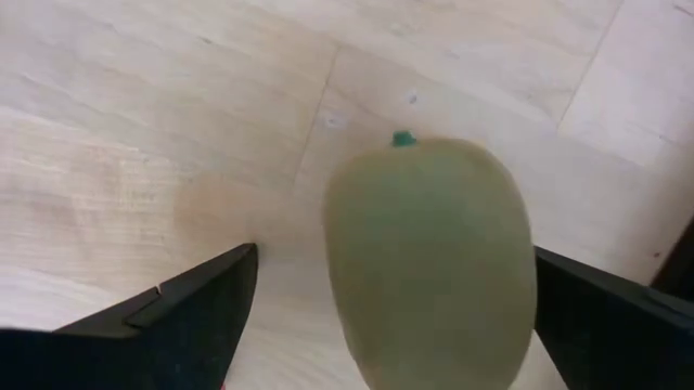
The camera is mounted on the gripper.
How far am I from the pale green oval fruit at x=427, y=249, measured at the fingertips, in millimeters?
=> 32 millimeters.
